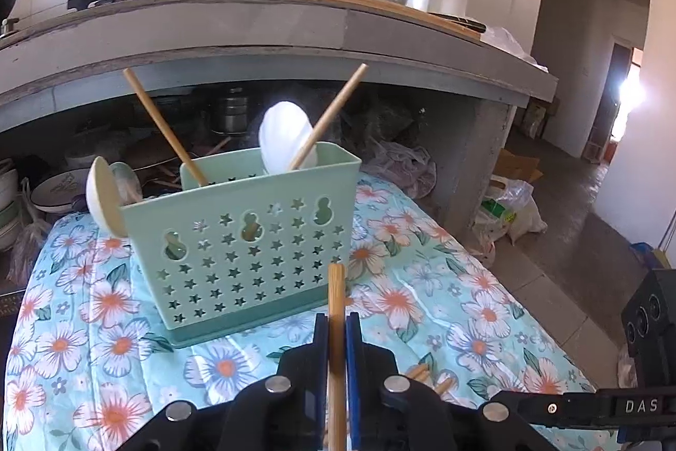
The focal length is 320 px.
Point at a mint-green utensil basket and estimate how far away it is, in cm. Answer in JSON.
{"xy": [253, 247], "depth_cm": 23.7}
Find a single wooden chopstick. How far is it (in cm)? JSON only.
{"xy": [336, 413], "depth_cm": 10.4}
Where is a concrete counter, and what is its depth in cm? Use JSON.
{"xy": [284, 28], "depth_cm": 30.4}
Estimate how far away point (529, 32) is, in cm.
113.1
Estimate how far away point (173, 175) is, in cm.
56.5
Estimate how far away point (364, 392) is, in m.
0.08
